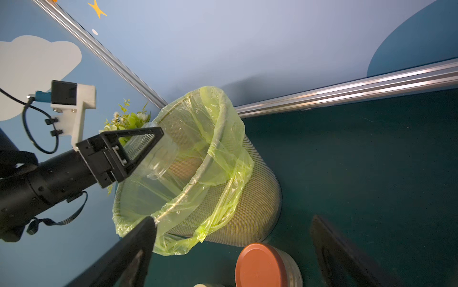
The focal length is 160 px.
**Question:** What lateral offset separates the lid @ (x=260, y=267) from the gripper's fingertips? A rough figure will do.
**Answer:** Right 5 cm

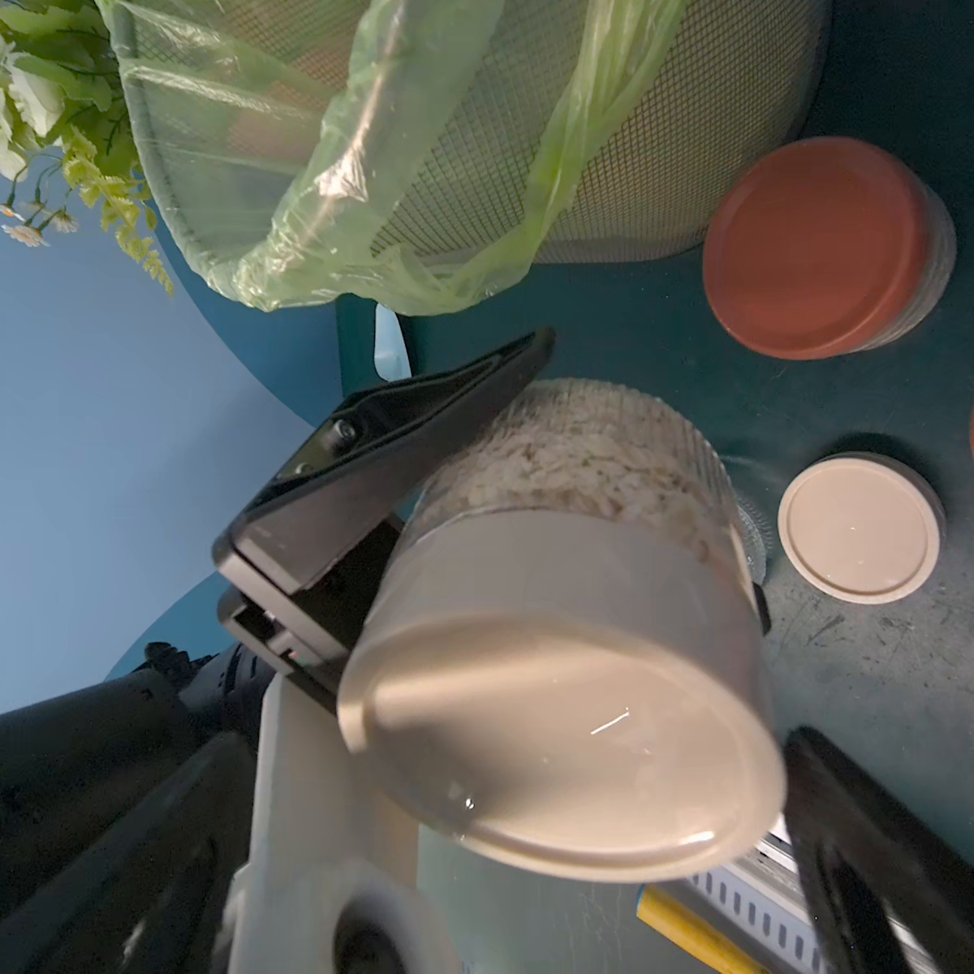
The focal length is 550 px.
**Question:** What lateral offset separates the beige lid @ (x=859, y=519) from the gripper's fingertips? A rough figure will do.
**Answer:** Right 20 cm

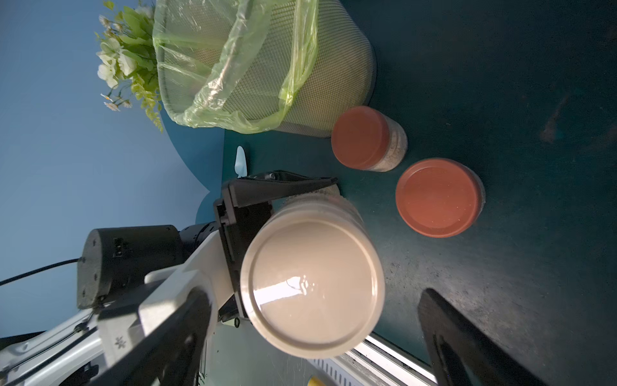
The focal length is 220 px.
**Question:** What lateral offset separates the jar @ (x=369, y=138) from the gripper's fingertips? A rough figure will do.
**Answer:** Right 8 cm

